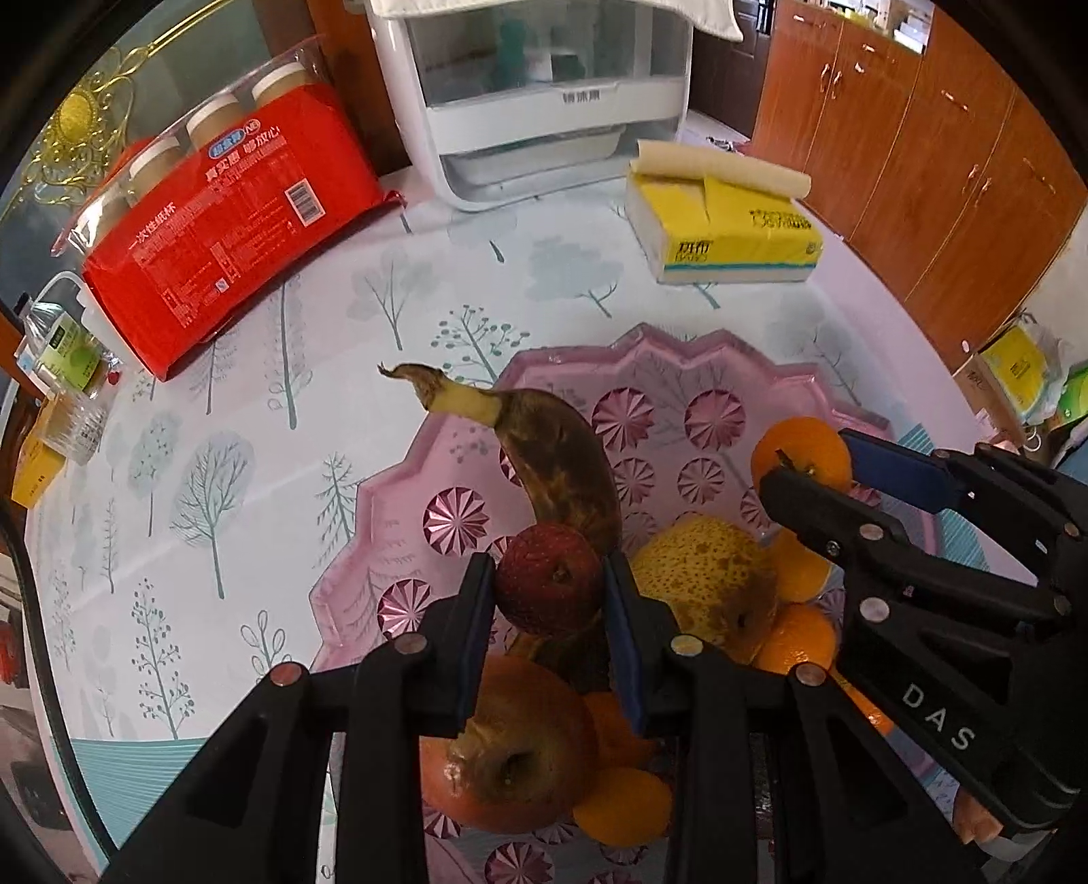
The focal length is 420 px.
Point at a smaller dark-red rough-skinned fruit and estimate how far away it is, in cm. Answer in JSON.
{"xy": [549, 581], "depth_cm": 10.5}
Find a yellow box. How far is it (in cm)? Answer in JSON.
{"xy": [700, 231], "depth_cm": 22.7}
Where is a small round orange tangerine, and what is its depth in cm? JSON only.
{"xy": [802, 443], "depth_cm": 12.3}
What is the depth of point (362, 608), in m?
0.138
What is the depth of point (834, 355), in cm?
23.9
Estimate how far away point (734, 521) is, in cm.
18.5
